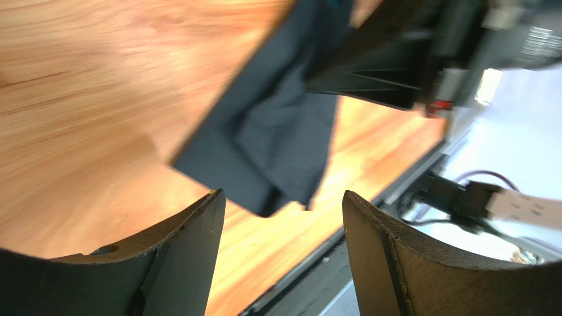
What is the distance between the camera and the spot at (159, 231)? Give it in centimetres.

9cm from the camera.

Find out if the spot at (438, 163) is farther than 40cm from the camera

Yes

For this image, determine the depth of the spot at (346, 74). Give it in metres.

It's roughly 0.19m from the lens.

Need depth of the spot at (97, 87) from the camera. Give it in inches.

Looks like 5in.

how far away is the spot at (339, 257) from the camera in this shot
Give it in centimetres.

Looks like 41cm.

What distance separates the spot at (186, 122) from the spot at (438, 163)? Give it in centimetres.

Close to 57cm.

